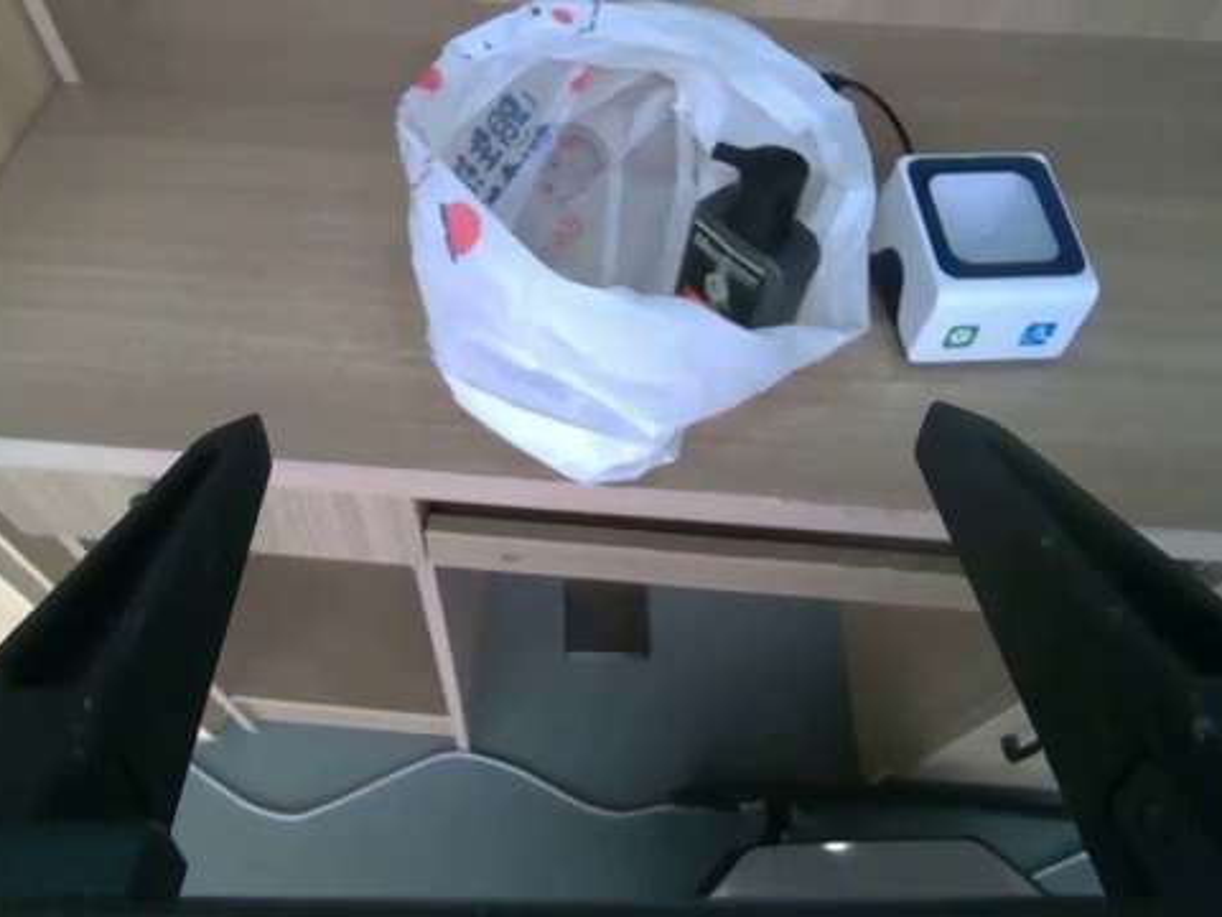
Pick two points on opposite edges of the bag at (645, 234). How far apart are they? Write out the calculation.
Real size ~ 26.7 cm
Endpoints: (412, 261), (873, 208)
Size in pixels = sqrt((873 - 412)**2 + (261 - 208)**2) = 464 px
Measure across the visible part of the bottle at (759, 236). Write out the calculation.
Real size ~ 6.2 cm
Endpoints: (696, 219), (819, 252)
Size in pixels = sqrt((819 - 696)**2 + (252 - 219)**2) = 127 px
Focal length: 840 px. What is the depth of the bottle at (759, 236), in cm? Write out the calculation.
Distance from the camera = focal length * real size / size in pixels = 840 * 6.2 / 127 = 41.0 cm
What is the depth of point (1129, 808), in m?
0.085
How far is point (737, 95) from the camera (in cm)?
54.5
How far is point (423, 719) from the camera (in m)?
0.993
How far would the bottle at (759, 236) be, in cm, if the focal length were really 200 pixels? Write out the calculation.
Distance from the camera = focal length * real size / size in pixels = 200 * 6.2 / 127 = 9.8 cm
